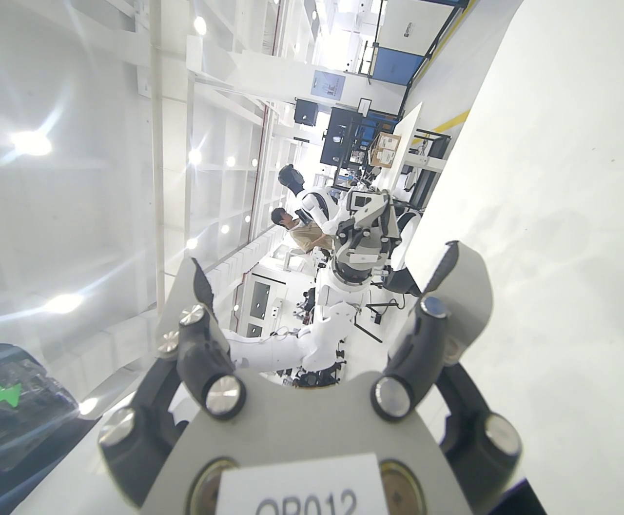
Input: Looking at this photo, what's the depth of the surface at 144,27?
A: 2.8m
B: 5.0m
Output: A
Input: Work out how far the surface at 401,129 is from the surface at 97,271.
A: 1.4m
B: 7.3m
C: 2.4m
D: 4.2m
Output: D
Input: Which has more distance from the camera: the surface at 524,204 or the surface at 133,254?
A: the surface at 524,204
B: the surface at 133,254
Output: B
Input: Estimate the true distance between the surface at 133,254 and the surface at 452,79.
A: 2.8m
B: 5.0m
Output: B
